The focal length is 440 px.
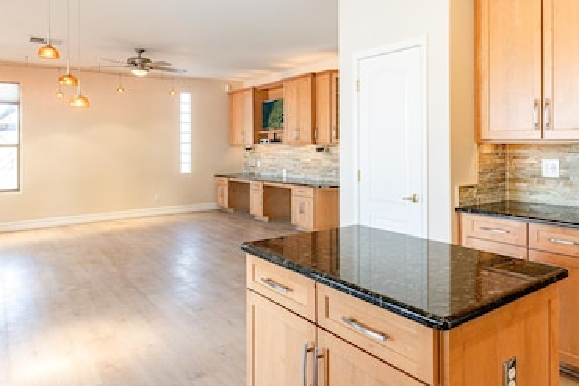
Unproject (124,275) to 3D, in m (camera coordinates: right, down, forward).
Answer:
(-1.69, 0.84, 5.23)

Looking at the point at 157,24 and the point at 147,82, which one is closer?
the point at 157,24

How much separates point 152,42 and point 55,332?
3775 mm

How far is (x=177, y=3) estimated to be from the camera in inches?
171

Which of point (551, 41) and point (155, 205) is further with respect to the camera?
point (155, 205)

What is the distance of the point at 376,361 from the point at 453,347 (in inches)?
12.0

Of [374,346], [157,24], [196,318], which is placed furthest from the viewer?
[157,24]

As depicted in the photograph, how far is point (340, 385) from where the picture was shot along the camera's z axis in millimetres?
1590

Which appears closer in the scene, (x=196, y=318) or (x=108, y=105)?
(x=196, y=318)

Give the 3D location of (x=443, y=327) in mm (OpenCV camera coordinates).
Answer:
(414, 354, 1158)

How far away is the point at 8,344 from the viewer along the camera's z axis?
3.68m

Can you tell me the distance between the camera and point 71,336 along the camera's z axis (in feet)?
12.2

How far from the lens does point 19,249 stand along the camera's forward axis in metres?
6.76

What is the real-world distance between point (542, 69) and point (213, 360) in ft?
9.45

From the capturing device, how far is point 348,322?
5.01ft

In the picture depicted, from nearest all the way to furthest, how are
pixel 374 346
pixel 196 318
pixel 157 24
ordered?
pixel 374 346, pixel 196 318, pixel 157 24

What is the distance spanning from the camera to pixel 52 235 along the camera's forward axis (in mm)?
7586

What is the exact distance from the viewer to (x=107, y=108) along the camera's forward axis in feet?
27.8

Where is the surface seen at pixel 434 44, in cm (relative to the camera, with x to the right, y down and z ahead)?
(101, -104, 283)

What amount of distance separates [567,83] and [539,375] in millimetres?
1837

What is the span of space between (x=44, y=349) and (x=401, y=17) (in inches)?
136

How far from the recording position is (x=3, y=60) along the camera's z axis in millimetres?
7508

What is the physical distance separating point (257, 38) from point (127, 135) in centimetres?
408
